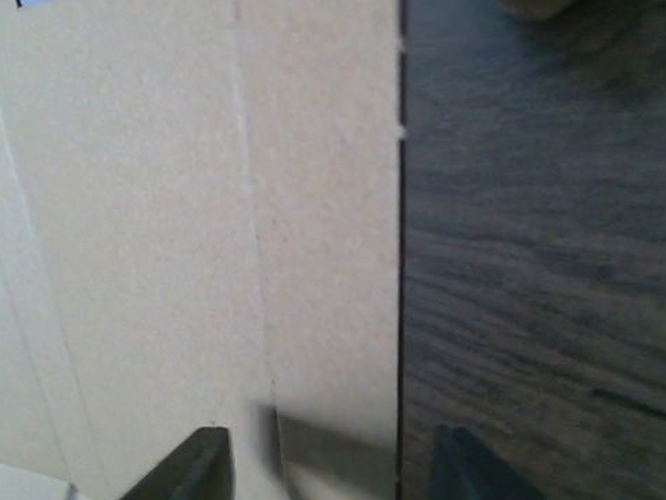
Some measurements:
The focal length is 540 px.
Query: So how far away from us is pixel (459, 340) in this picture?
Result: 0.160m
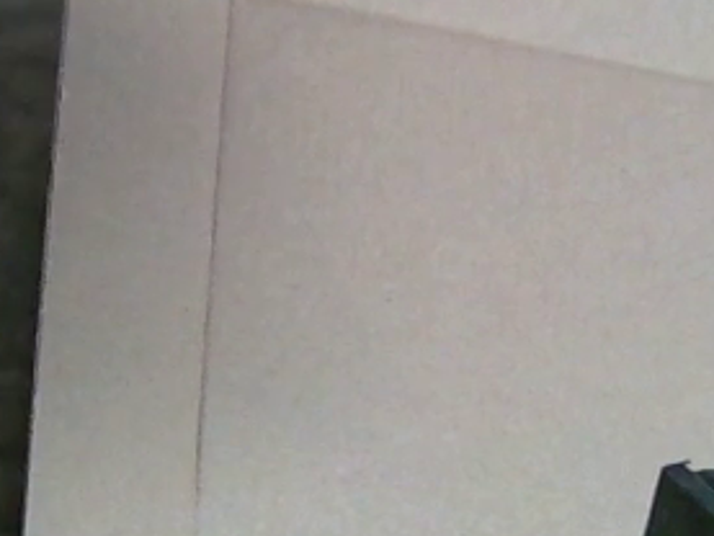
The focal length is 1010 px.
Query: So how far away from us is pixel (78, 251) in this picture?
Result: 0.153m
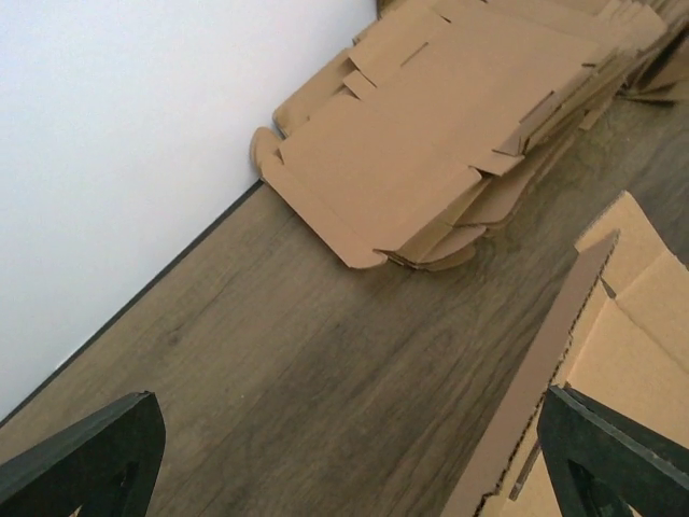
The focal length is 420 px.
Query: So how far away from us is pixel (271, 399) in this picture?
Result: 0.393m
